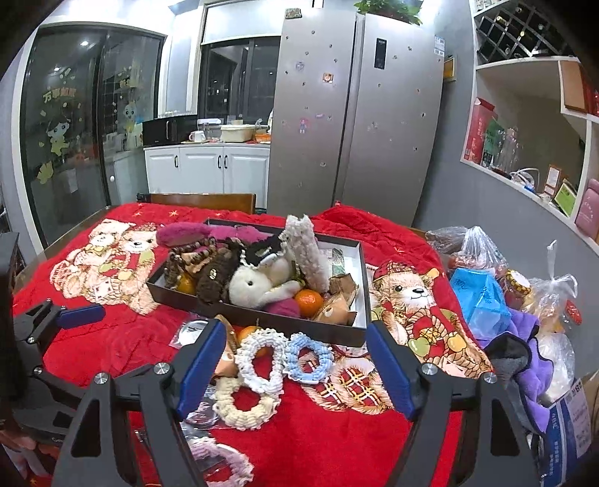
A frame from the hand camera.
> Length of the straight line joining pixel (220, 156) and pixel (342, 262)? I need it in inches. Answer in JSON.
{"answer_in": 63.4}
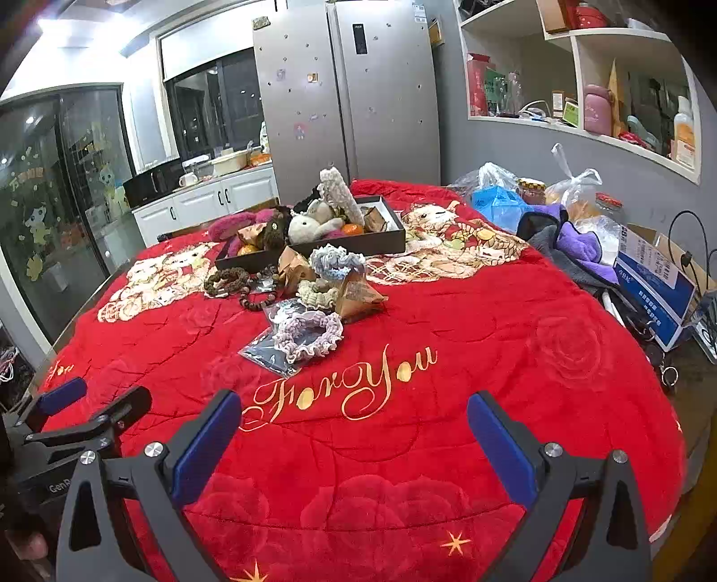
> Length of the straight line joining pixel (238, 507) and pixel (315, 181)? I need it in inches. Answer in JSON.
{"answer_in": 57.2}
